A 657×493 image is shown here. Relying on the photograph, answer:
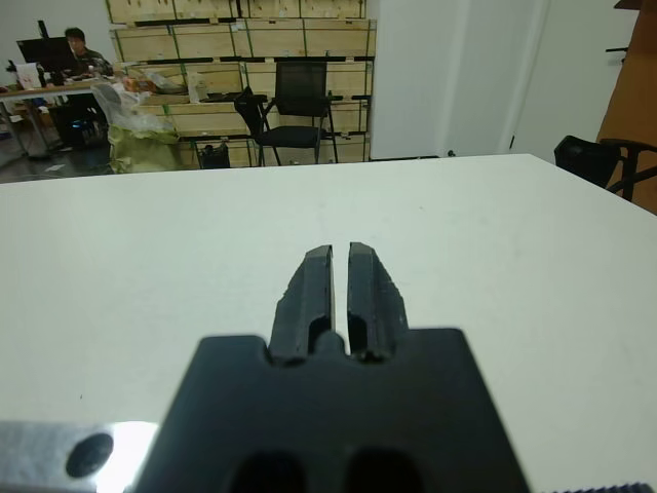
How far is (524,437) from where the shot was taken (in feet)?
0.567

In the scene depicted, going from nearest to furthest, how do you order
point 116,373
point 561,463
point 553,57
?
point 561,463 < point 116,373 < point 553,57

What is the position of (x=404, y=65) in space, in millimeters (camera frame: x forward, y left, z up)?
(1974, -426, 1289)

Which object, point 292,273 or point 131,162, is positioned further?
point 131,162

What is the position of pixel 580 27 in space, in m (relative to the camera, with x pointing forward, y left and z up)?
(1.528, -1.258, 1.234)

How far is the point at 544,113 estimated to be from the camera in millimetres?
1847

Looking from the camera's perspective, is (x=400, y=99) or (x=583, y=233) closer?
(x=583, y=233)

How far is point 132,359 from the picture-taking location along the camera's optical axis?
8.57 inches

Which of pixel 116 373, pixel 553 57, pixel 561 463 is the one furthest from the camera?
pixel 553 57

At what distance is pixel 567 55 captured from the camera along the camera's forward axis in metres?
1.639

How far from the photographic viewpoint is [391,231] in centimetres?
36.2

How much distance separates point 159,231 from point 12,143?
3.644 metres

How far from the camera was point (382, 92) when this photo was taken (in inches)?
81.19

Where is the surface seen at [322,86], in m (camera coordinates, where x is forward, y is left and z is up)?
(1.854, 0.101, 1.077)

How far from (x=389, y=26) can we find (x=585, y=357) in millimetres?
2254

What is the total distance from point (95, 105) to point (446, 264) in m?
3.147

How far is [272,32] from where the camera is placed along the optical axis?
191.1 centimetres

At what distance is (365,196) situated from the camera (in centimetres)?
44.6

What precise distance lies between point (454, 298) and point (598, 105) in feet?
6.210

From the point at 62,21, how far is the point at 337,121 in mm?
2352

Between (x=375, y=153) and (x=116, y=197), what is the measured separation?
207.6 centimetres

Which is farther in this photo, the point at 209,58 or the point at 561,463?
the point at 209,58

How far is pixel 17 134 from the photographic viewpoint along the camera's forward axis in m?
2.423
